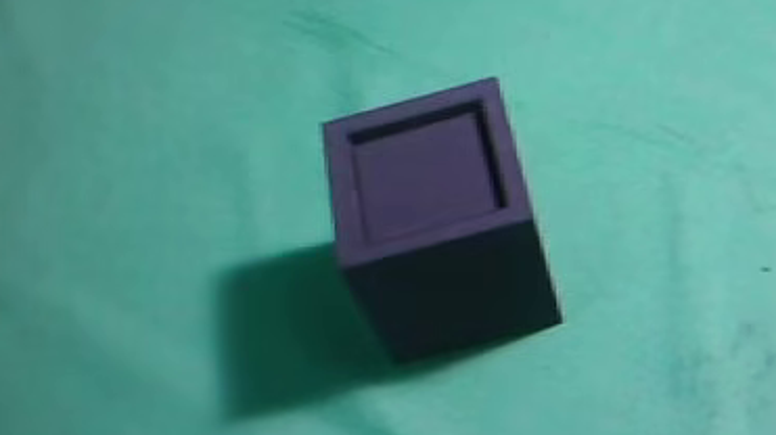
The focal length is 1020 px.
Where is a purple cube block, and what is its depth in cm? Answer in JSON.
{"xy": [438, 249], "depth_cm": 40.5}
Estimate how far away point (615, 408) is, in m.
0.439
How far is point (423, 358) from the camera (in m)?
0.470
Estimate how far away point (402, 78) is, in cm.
57.8
